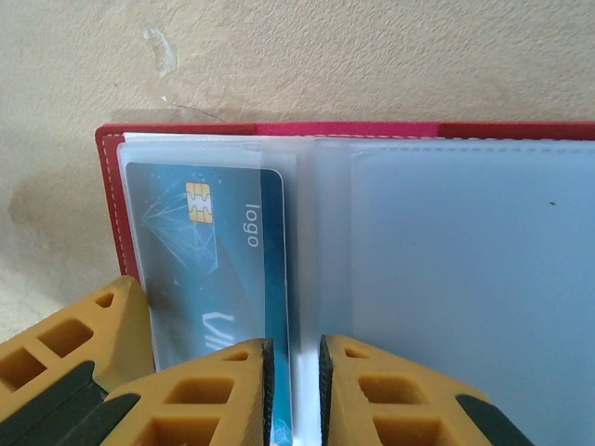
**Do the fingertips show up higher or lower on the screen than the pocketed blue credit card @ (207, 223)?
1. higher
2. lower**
2.

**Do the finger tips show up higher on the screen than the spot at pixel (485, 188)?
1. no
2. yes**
1.

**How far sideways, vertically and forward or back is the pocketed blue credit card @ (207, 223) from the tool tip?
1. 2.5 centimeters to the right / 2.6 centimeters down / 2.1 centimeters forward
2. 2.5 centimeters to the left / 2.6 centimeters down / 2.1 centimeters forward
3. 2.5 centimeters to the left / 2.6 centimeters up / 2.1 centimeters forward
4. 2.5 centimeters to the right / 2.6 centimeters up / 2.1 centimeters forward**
3.

